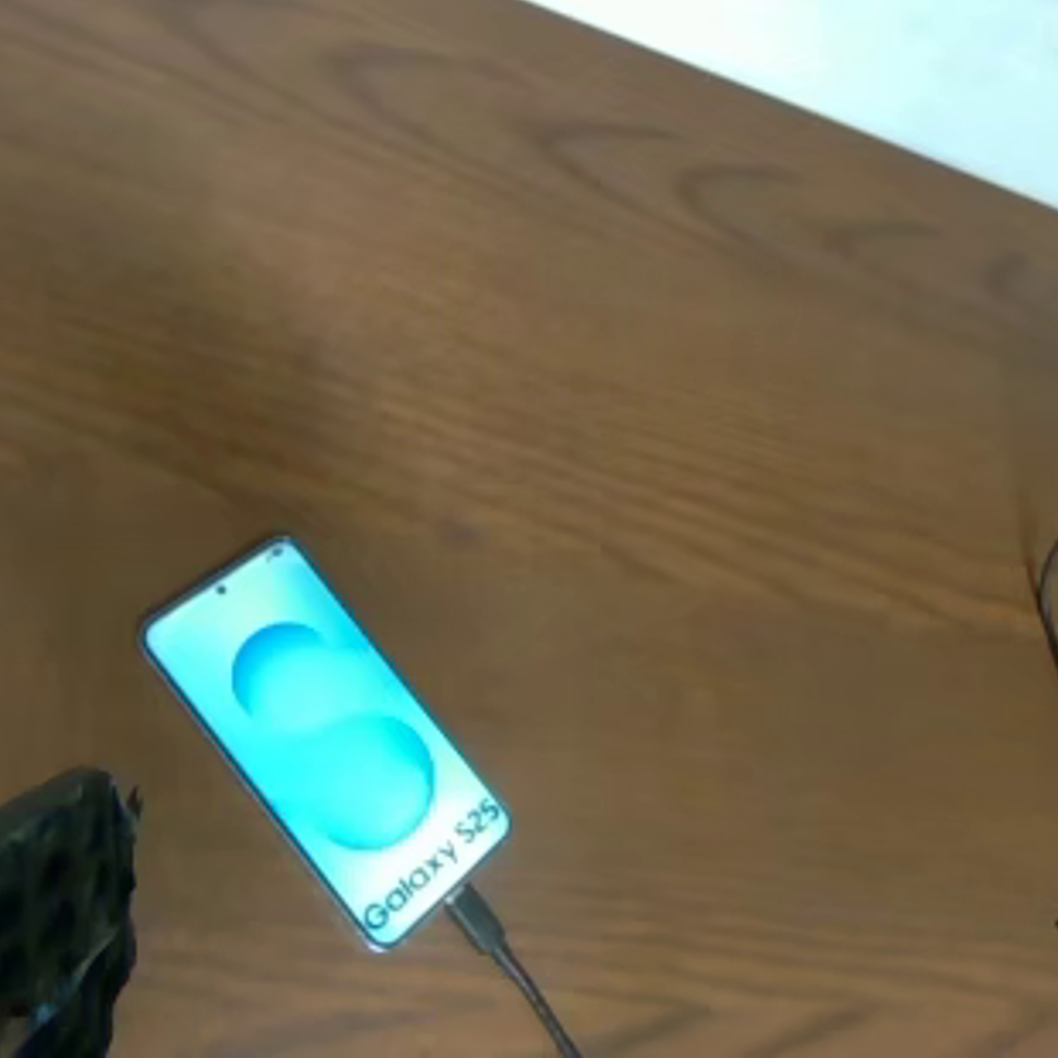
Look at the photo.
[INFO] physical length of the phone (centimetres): 14.5
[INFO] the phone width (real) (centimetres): 6.4
